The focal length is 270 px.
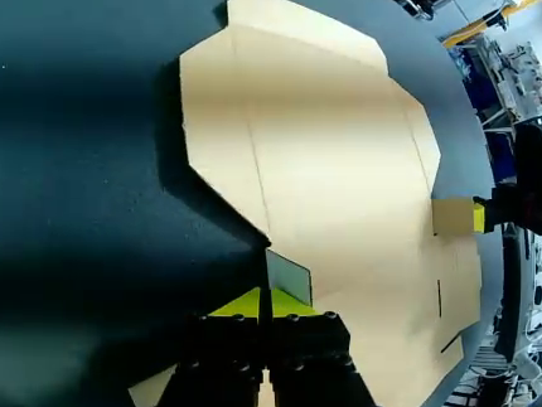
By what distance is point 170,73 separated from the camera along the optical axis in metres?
0.12

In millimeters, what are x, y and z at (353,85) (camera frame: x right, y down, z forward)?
(69, -98, 199)

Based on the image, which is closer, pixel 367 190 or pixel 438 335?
pixel 367 190

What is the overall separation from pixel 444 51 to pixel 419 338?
0.67 m

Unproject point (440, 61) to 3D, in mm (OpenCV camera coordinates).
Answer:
(367, -301, 426)

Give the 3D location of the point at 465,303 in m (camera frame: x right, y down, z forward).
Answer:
(0.239, 0.125, 0.246)

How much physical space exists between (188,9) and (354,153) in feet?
0.50

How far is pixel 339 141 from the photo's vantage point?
0.17 m

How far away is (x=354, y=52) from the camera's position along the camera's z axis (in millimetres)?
213

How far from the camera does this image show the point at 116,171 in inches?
4.05

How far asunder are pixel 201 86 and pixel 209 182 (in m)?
0.05

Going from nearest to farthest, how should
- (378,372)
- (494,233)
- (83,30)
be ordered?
(83,30)
(378,372)
(494,233)

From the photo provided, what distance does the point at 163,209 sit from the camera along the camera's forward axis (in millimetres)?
112

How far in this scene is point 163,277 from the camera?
0.11 meters

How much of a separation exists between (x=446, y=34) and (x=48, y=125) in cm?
480.3

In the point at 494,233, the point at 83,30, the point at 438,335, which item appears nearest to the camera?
the point at 83,30

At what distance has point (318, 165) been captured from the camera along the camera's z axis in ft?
0.53

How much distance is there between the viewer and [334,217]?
0.528 ft

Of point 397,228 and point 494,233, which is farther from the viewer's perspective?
point 494,233

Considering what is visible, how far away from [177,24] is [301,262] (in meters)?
0.16

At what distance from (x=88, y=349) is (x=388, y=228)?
0.20m

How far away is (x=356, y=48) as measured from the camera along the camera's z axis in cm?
21.6

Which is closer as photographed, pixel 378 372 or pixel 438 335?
pixel 378 372
